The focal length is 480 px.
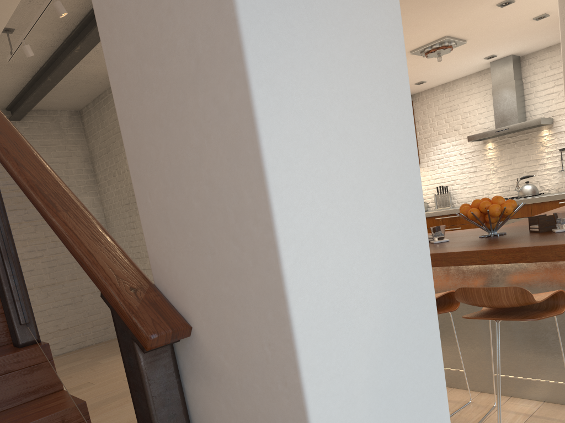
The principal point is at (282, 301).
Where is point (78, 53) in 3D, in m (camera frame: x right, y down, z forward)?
(-1.75, -2.13, 4.13)

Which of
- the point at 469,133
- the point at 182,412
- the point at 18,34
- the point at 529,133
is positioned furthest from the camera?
the point at 469,133

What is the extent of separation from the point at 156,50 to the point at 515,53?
698 cm

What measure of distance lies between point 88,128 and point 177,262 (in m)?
6.07

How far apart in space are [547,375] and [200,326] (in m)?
2.27

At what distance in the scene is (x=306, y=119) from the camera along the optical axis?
2.65 ft

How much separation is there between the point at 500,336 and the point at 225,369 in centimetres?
221

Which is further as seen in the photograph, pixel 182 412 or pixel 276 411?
pixel 182 412

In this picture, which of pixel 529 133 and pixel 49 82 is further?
pixel 529 133

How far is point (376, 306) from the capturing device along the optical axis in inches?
37.1

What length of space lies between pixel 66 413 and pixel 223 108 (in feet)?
4.08

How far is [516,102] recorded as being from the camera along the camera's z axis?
6.48 metres

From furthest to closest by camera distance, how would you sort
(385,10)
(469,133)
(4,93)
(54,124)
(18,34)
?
1. (469,133)
2. (54,124)
3. (4,93)
4. (18,34)
5. (385,10)

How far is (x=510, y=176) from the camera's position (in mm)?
7052

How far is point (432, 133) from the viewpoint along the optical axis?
7745 millimetres

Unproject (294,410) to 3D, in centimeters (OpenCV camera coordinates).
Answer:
(2, 19, 84)

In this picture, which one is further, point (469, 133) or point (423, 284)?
point (469, 133)

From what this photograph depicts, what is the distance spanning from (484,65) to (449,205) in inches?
79.8

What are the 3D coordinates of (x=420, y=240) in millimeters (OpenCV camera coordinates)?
(301, -132, 1047)

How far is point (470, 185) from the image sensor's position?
24.6 ft

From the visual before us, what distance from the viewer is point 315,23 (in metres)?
0.82

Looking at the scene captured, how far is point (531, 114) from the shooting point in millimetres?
6658

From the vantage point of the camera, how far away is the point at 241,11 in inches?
28.1
